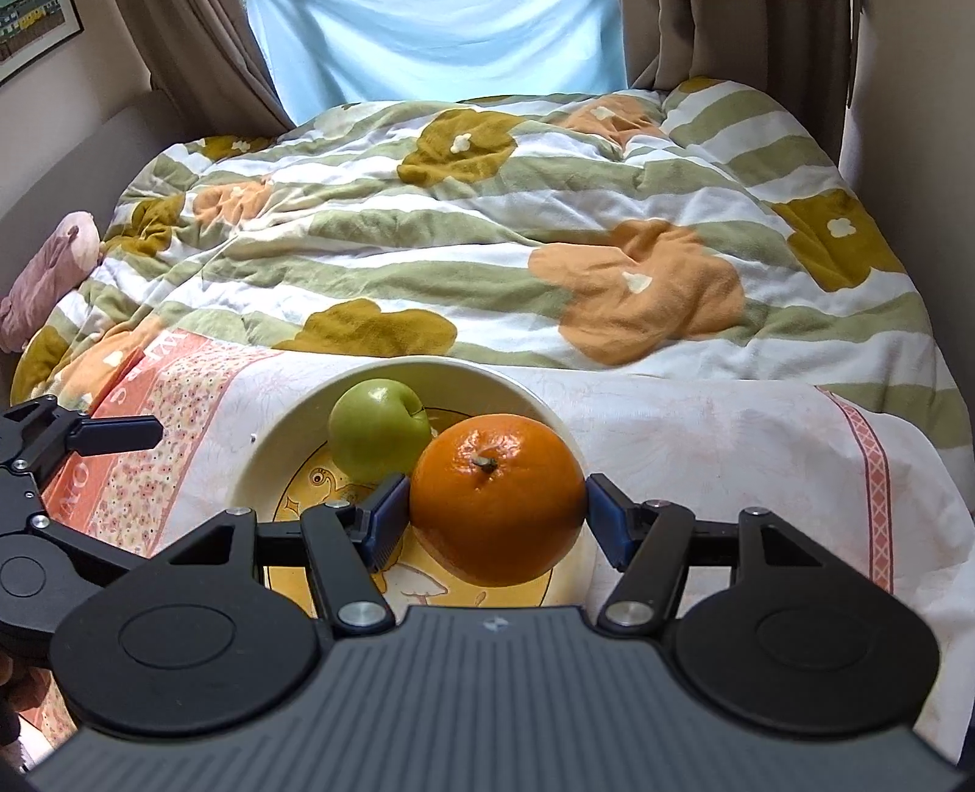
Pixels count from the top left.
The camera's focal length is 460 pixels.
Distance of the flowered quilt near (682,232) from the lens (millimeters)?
I'd say 592 millimeters.

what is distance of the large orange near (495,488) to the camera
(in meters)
Close to 0.121 meters.

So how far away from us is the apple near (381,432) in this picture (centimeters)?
Around 21.9 centimeters.

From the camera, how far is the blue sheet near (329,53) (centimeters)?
Estimated at 116.5 centimeters.

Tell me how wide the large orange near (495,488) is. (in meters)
Close to 0.051 meters.

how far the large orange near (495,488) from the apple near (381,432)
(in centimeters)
Best guess: 11.2 centimeters.

